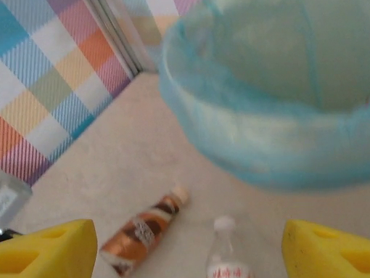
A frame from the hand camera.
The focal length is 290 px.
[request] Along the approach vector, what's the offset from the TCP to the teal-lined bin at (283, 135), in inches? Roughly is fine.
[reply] 3 in
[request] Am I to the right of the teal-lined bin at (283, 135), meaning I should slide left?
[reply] no
